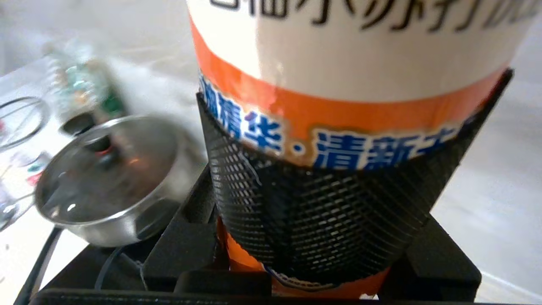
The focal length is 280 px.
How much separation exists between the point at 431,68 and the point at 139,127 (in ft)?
1.991

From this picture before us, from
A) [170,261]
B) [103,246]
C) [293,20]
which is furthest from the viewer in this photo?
[103,246]

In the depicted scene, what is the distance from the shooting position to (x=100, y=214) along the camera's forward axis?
0.442m

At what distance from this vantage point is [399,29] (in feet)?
0.128

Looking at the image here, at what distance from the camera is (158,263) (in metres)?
0.075

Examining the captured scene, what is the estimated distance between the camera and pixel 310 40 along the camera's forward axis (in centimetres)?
4.1

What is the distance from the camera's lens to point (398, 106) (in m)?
0.045

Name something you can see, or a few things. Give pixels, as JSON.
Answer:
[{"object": "glass lid", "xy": [110, 178]}]

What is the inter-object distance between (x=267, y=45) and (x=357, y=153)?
0.024 metres

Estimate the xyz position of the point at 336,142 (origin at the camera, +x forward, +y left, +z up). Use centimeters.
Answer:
(4.9, -1.1, 0.3)

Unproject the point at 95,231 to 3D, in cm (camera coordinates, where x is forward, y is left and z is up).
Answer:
(44.5, 29.0, -12.3)

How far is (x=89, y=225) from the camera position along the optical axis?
438 millimetres

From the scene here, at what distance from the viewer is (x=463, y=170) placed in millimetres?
302

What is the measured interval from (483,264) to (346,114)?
47.1 centimetres

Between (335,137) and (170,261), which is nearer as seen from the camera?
(335,137)

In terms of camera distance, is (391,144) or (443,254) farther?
(443,254)

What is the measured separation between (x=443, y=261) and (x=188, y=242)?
0.072 metres

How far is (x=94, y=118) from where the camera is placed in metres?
0.626
